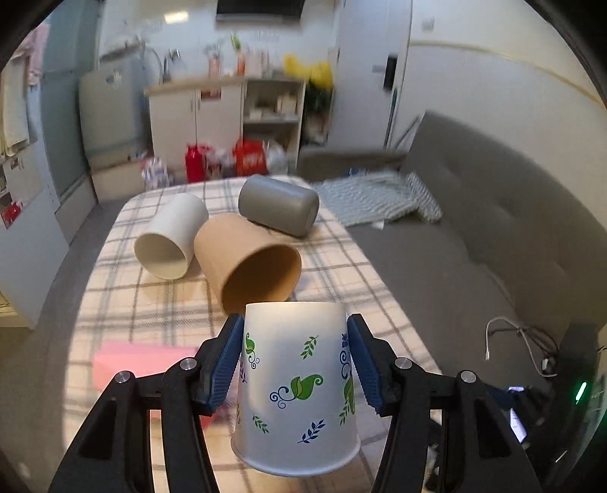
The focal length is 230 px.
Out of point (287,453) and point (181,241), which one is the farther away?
point (181,241)
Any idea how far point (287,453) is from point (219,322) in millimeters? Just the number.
165
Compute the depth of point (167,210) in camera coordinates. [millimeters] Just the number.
245
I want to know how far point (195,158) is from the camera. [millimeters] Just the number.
1278
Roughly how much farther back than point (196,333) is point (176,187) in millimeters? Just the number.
226
